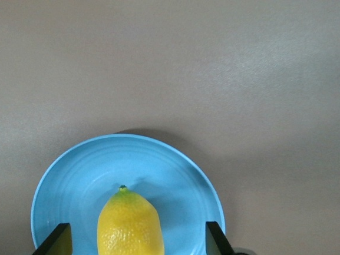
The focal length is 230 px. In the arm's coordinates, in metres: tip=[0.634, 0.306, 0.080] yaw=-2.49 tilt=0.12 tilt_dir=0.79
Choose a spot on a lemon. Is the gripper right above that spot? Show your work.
Lemon: at (130, 235)
Where the gripper would land: (148, 197)
Gap right in the picture ≈ -0.011 m
Gap up in the picture ≈ -0.021 m
Picture right, in the arm's axes = (cos(yaw), sin(yaw)) = (cos(-2.49), sin(-2.49)) = (-0.795, -0.606)
Picture up, in the arm's axes = (-sin(yaw), cos(yaw)) = (0.606, -0.795)
Move = gap right × picture right + gap up × picture up = -0.011 × (-0.795, -0.606) + (-0.021) × (0.606, -0.795) = (-0.004, 0.023) m
Target = tip + move = (0.634, 0.306) + (-0.004, 0.023) = (0.630, 0.329) m
Distance to move = √((-0.004)² + 0.023²) = 0.023 m
Lined up (within 0.02 m)? 0.023 ≥ 0.02, so no
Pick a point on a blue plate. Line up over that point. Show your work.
Blue plate: at (76, 183)
Where the gripper would land: (148, 197)
Gap right in the picture ≈ -0.080 m
Gap up in the picture ≈ 0.008 m
Picture right, in the arm's axes = (cos(yaw), sin(yaw)) = (cos(-2.49), sin(-2.49)) = (-0.795, -0.606)
Picture up, in the arm's axes = (-sin(yaw), cos(yaw)) = (0.606, -0.795)
Move = gap right × picture right + gap up × picture up = -0.080 × (-0.795, -0.606) + 0.008 × (0.606, -0.795) = (0.068, 0.042) m
Target = tip + move = (0.634, 0.306) + (0.068, 0.042) = (0.702, 0.348) m
Distance to move = √(0.068² + 0.042²) = 0.080 m
Lined up before moving (within 0.02 m)? 0.080 ≥ 0.02, so no
